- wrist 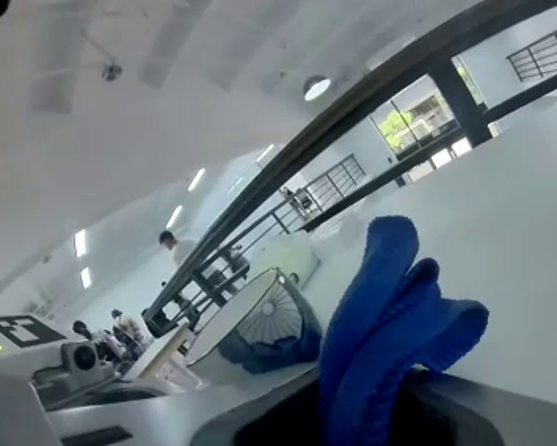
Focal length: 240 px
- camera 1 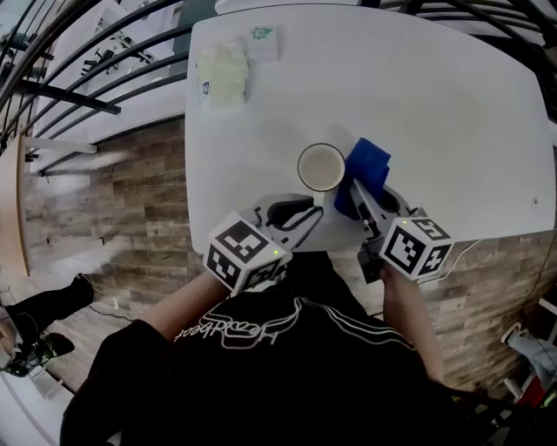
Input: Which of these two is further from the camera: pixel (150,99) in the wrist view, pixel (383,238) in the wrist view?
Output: Pixel (150,99) in the wrist view.
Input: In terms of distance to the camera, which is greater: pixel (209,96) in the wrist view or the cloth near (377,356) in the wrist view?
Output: Pixel (209,96) in the wrist view.
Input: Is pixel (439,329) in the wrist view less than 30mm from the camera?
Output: No.
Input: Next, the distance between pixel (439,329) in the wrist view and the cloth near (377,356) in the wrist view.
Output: 27mm.
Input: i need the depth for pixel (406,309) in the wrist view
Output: 79mm.
